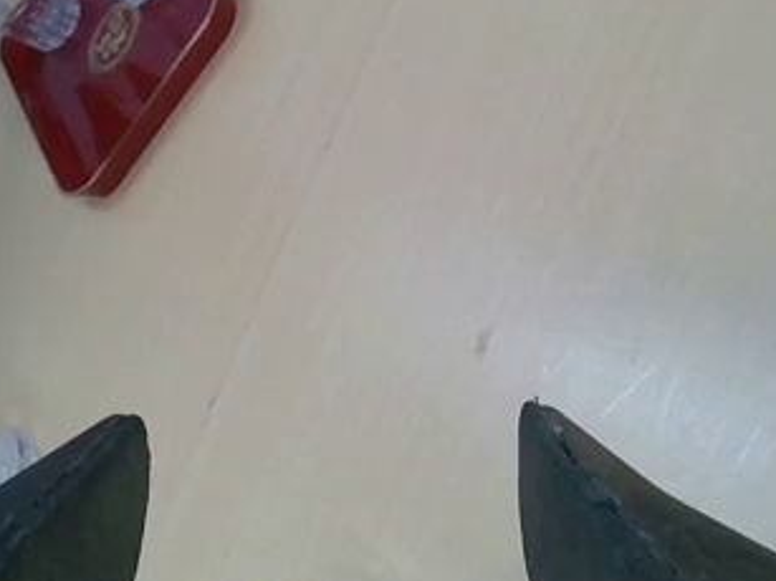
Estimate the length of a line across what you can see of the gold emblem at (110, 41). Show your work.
True span ≈ 5.1 cm
Edge pixels: (94, 74), (128, 6)
Span in pixels = √((128 − 94)² + (74 − 6)²) = 76 px
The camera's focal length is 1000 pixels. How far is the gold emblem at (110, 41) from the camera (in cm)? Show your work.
Depth = focal length × true span / span in pixels = 1000 × 5.1 / 76 = 67.1 cm
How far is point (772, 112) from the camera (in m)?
0.34
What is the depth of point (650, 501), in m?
0.10
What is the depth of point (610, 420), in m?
0.35
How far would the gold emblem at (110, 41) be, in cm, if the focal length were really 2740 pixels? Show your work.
Depth = focal length × true span / span in pixels = 2740 × 5.1 / 76 = 183.9 cm
